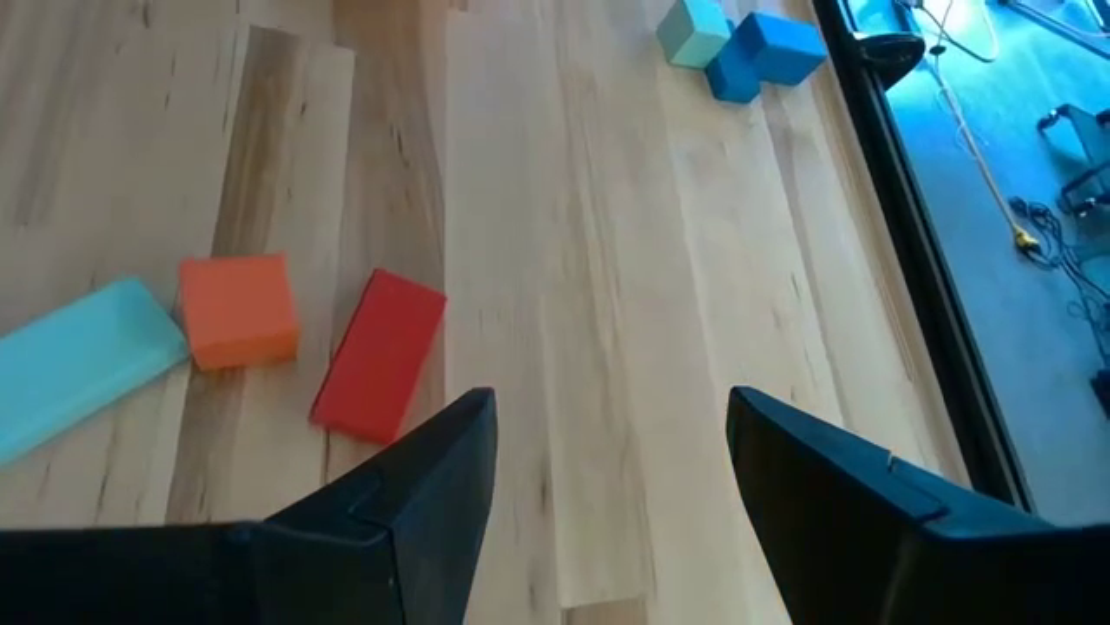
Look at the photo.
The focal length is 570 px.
how long is the thing, the red block at x=365, y=398
A rough figure will do. Answer: 6 cm
Teleop here, how wide is the red block at x=365, y=398 so I can set the jaws? A rough figure will do. Answer: 3 cm
